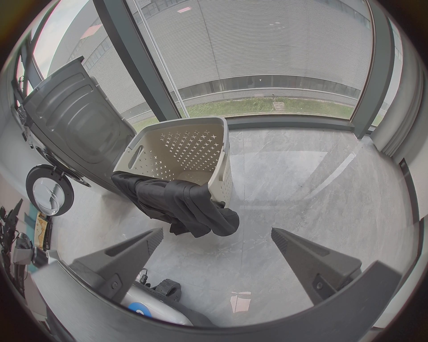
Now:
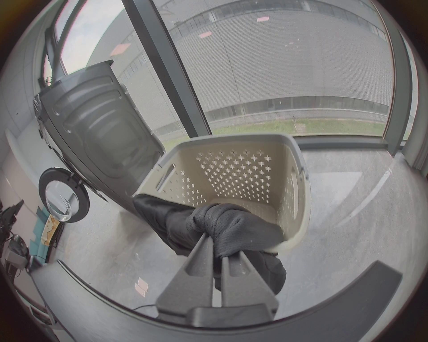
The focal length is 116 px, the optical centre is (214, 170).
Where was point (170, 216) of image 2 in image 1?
[138, 183]
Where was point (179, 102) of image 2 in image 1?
[146, 88]
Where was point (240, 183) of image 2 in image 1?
[199, 157]
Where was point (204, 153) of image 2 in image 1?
[165, 134]
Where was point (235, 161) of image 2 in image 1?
[190, 140]
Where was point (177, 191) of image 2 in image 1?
[147, 167]
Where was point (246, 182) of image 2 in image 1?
[203, 156]
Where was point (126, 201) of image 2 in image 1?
[106, 182]
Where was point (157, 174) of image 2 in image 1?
[128, 155]
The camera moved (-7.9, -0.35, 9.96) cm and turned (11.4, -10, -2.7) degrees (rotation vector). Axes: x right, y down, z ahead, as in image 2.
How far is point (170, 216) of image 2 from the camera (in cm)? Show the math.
In image 1: (138, 183)
Lens distortion: too large to triangulate
Depth: about 23.1 cm
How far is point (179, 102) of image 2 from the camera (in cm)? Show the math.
In image 1: (146, 88)
Lens distortion: too large to triangulate
Depth: about 54.3 cm
